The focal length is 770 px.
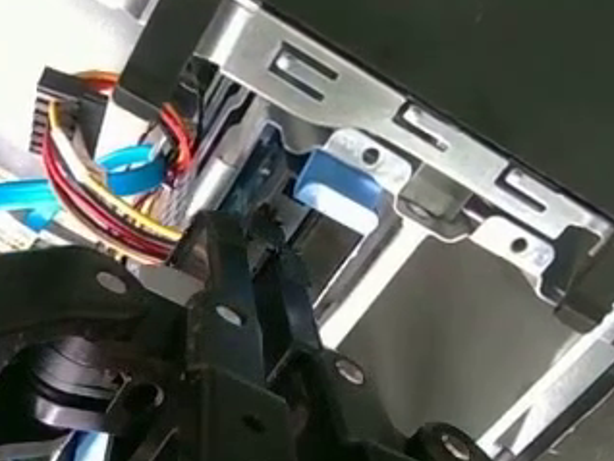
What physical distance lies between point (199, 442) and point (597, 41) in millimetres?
89

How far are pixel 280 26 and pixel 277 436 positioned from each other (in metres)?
0.068

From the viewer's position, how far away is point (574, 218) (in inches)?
5.78

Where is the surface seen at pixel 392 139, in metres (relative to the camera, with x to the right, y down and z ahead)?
(0.014, -0.015, 0.138)

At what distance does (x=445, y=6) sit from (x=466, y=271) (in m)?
0.143

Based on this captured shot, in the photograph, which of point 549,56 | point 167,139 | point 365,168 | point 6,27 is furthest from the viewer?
point 6,27

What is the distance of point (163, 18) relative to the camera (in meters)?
0.126

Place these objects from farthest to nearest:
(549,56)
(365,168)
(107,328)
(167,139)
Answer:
1. (167,139)
2. (365,168)
3. (549,56)
4. (107,328)

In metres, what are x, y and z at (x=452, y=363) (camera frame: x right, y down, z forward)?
(0.043, 0.041, 0.238)

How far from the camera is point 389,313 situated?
0.969 ft

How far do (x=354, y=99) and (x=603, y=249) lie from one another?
5.6 centimetres

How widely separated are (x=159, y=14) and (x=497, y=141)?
5.9 cm

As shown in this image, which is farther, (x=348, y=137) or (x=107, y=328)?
(x=348, y=137)

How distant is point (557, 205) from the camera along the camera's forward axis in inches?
5.72

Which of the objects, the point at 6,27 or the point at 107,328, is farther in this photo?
the point at 6,27

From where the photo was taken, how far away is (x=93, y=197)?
15.8cm

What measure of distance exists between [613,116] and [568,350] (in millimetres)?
55

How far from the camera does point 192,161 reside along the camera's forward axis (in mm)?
210

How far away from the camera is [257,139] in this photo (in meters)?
0.160

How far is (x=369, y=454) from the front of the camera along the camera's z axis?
3.89 inches

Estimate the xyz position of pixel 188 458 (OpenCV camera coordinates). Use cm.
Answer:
(-1.3, 2.5, 8.1)

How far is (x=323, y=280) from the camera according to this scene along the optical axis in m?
0.167

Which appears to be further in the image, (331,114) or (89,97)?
(89,97)
